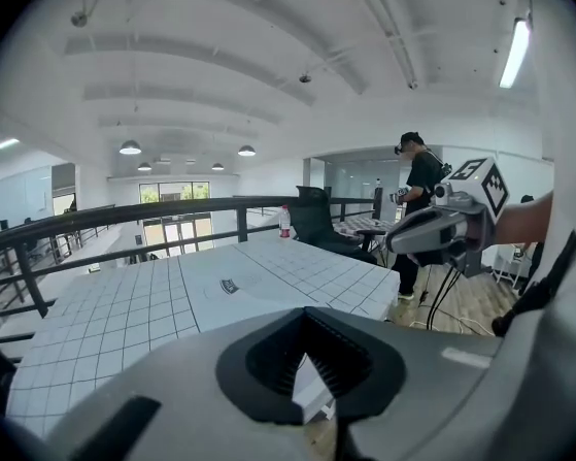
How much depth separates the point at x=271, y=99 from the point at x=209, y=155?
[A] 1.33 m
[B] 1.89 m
B
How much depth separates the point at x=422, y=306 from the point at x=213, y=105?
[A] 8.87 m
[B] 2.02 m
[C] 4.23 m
B
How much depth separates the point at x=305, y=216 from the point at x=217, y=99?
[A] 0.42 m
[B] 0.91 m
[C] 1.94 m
C
